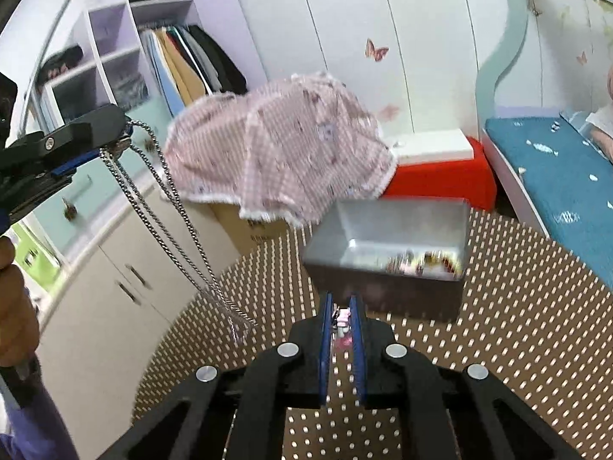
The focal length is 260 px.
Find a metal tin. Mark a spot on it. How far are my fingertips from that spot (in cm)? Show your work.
Where the fingertips would meet: at (341, 307), depth: about 12.9 cm
Metal tin: at (382, 251), depth: about 30.5 cm
Forward = object depth - fingertip depth = 30.5 - 12.9 = 17.6 cm
Right of the fingertips: about 5.0 cm
Down from the fingertips: about -1.7 cm
Total distance = sqrt(forward^2 + right^2 + down^2) = sqrt(17.6^2 + 5.0^2 + (-1.7)^2) = 18.4 cm
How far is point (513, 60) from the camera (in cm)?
91.0
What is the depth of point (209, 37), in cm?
96.1
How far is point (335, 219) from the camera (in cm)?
28.6
